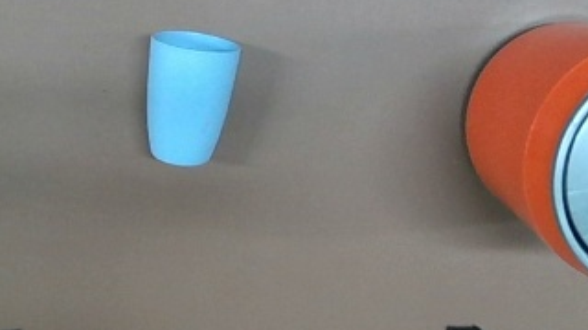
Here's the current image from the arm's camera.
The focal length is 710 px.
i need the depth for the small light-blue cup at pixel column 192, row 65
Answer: The small light-blue cup at pixel column 192, row 65 sits about 0.581 m away.
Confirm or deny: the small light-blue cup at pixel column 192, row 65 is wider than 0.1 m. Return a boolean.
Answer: false
